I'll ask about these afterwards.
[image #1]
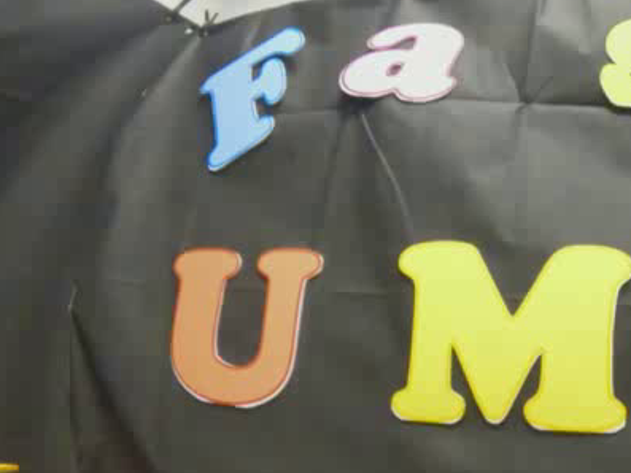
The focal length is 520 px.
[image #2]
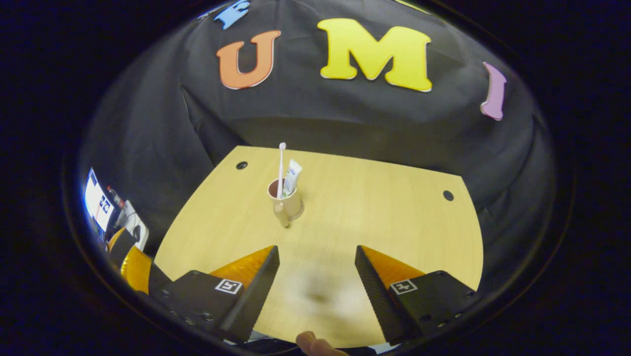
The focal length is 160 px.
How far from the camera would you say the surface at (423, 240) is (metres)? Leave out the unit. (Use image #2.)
0.380
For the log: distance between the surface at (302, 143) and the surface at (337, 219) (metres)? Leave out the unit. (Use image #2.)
0.391
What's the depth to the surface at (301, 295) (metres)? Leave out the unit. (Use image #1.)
0.814
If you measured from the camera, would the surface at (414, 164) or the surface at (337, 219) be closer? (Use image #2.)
surface at (337, 219)
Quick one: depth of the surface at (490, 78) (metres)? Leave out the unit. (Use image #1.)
0.756
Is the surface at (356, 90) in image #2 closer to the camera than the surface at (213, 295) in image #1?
Yep
